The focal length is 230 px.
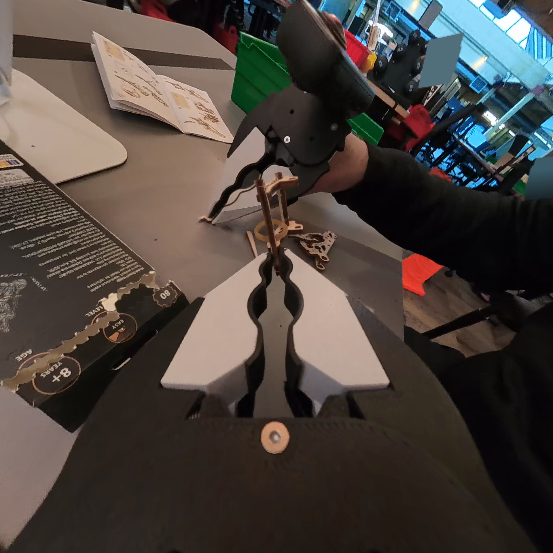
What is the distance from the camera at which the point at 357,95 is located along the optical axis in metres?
0.173

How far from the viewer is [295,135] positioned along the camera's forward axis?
8.29 inches

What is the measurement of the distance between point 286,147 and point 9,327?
226mm

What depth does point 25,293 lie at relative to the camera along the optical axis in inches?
4.98

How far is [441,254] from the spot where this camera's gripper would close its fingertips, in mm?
316

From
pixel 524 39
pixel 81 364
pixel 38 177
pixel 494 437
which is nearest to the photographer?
pixel 81 364

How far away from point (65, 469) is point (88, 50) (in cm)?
52.8

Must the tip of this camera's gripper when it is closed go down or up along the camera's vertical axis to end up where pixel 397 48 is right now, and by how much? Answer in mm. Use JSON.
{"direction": "up", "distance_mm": 1347}

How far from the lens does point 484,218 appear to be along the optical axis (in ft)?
1.010

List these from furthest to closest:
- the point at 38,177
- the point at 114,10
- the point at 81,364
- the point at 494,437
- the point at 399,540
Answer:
the point at 114,10 > the point at 494,437 > the point at 38,177 > the point at 81,364 > the point at 399,540

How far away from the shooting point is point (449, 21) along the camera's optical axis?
465.5 cm

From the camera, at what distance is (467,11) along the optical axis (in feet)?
14.998

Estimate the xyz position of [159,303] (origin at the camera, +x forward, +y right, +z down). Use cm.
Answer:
(15.9, -8.0, 1.8)

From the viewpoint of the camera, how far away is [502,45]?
462.9cm

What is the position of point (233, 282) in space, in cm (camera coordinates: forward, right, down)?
(10.3, -1.9, 0.3)

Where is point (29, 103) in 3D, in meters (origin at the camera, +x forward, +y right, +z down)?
(0.232, -0.247, -0.173)

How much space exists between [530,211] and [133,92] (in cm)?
52.9

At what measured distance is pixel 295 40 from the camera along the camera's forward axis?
12.7 cm

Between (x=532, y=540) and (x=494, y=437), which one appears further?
(x=494, y=437)

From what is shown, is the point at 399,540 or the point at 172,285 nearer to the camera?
the point at 399,540

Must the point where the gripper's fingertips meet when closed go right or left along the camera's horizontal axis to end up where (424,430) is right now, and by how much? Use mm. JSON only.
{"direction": "right", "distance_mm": 34}

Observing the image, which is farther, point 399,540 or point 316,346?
point 316,346

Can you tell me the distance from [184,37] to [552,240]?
2.737 feet

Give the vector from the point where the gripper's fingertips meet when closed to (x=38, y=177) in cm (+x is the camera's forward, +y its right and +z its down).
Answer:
(1.6, -17.2, -5.6)

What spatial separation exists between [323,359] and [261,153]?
0.695 ft

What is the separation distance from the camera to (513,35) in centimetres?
453.5
